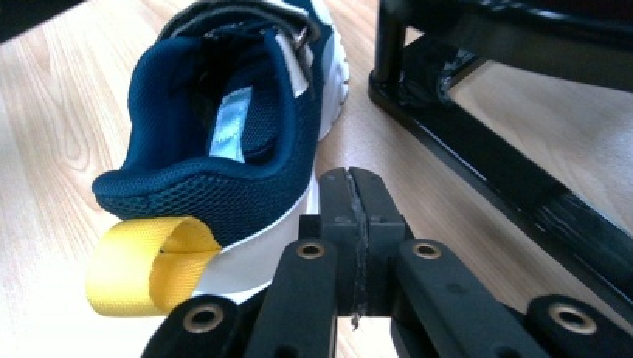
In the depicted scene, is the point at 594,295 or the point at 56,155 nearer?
the point at 594,295

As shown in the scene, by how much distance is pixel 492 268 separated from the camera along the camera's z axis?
0.167 m

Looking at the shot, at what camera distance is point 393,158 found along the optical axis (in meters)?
0.201

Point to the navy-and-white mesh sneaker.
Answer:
(247, 123)

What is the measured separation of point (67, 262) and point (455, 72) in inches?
10.31

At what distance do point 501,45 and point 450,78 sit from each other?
10.6 centimetres

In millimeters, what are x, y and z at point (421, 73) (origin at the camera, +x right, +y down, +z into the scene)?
(65, -66, 209)

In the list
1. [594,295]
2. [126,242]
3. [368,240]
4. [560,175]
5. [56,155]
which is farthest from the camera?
[56,155]

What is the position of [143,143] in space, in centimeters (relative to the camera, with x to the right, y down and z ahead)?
(-6.5, -1.3, 12.6)

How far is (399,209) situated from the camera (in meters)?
0.187

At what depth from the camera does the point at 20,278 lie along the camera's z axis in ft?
0.655

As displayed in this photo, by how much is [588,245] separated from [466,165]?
0.216 feet

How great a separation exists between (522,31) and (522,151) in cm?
11.2

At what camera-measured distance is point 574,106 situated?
0.653 feet

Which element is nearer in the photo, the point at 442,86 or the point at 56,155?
the point at 442,86

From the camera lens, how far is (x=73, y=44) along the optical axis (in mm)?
288

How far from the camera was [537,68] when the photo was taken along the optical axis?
0.344ft

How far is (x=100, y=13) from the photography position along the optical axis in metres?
0.303
